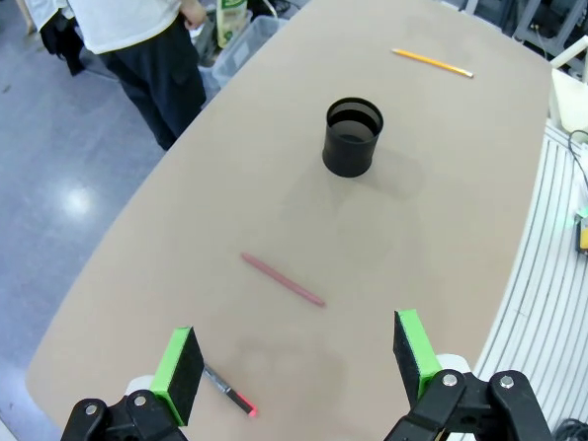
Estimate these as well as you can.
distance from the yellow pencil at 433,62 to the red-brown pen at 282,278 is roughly 54 cm
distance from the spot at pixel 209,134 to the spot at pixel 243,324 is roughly 33 cm
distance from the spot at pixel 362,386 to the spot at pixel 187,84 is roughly 105 cm
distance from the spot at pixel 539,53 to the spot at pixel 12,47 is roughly 420 cm
